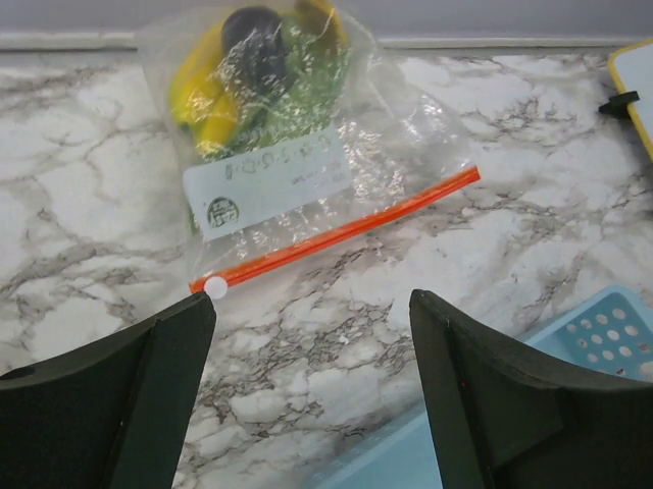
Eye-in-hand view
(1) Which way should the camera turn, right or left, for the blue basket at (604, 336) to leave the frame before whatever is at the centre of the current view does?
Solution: left
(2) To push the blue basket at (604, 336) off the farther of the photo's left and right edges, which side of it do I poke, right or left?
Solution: right
